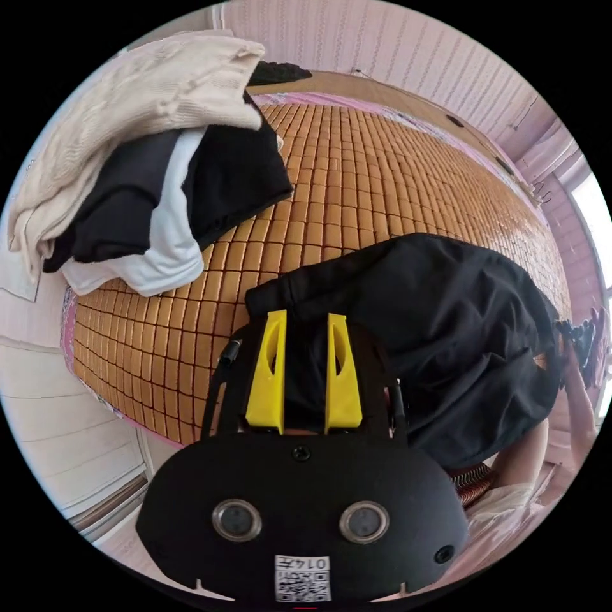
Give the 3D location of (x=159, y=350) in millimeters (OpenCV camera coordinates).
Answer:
(-200, 51, 190)

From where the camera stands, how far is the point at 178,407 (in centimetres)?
17.9

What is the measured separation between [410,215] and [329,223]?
0.15 m

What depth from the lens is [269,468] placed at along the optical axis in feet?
0.14

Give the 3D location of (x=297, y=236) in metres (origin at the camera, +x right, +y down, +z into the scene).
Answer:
(-0.013, -0.099, 0.221)

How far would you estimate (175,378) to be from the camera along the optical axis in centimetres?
18.6

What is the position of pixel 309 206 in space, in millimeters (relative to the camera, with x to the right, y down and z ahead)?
(3, -153, 233)

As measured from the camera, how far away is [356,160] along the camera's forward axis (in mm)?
260

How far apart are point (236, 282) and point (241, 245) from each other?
0.166 ft

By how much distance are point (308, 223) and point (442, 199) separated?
29.7cm

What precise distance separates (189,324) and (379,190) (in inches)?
13.95

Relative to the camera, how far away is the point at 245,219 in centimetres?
20.0

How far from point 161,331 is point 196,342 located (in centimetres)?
6.1

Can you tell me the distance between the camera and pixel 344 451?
4.6 cm

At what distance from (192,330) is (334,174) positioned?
323mm

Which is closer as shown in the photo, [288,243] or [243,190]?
[243,190]

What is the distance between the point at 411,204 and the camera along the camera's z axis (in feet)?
0.81

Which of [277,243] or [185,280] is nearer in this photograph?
[185,280]

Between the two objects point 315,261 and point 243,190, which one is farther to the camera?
point 315,261

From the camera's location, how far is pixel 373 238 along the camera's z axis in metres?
0.23

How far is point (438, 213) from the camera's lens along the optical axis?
0.25 meters
